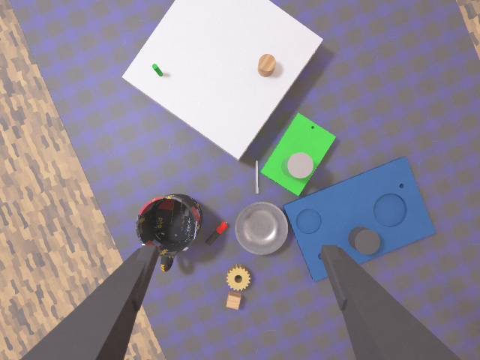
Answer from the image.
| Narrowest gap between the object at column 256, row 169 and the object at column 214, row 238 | 6.5 centimetres |
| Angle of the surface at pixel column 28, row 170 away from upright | 90° |
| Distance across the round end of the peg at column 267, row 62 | 2.3 centimetres |
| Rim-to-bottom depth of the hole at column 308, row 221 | 0.6 centimetres |
